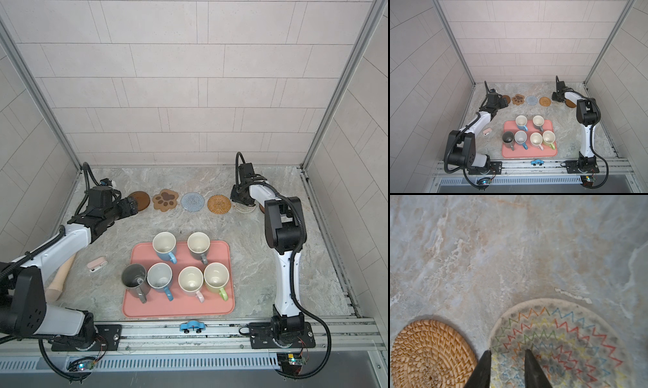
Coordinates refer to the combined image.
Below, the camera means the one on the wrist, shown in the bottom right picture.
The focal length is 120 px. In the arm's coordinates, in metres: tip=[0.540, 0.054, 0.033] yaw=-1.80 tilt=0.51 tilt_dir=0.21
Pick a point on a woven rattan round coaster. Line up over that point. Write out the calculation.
Woven rattan round coaster: pixel (432, 353)
Going straight down, the gripper lands at: (508, 352)
Gap right in the image ~ -0.077 m
Gap up in the image ~ -0.012 m
Image right, in the arm's axes = (cos(yaw), sin(yaw)) = (cos(-1.80), sin(-1.80)) = (-0.227, -0.974)
Image up, in the arm's axes = (-sin(yaw), cos(yaw)) = (0.974, -0.227)
Move = gap right * image right + gap up * image up = -0.077 * (-0.227, -0.974) + (-0.012) * (0.974, -0.227) = (0.006, 0.078) m
Goal = tip + move = (0.540, 0.054) + (0.006, 0.078) = (0.546, 0.132) m
Length of the move = sqrt(0.006**2 + 0.078**2) = 0.078 m
Lined up before moving (within 0.02 m)? 0.078 >= 0.02, so no
